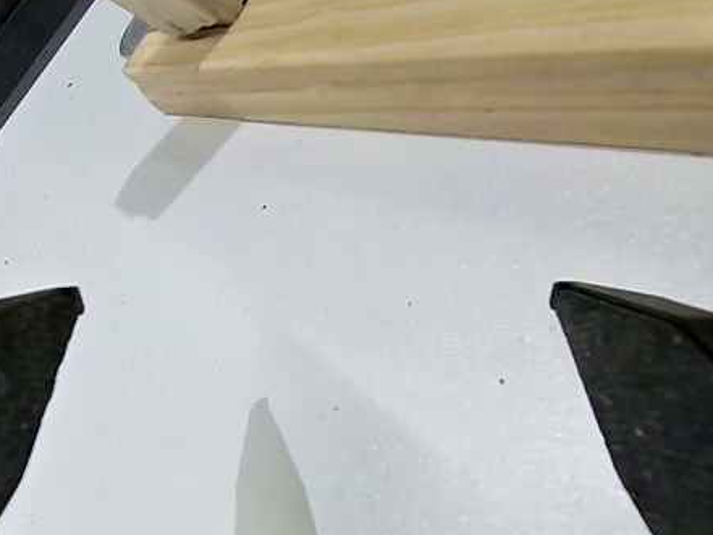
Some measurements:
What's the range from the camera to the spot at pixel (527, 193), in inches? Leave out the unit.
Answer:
4.6
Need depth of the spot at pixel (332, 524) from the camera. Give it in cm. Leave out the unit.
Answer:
10.6
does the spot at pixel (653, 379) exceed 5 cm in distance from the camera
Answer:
Yep
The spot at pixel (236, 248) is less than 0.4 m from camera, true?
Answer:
Yep
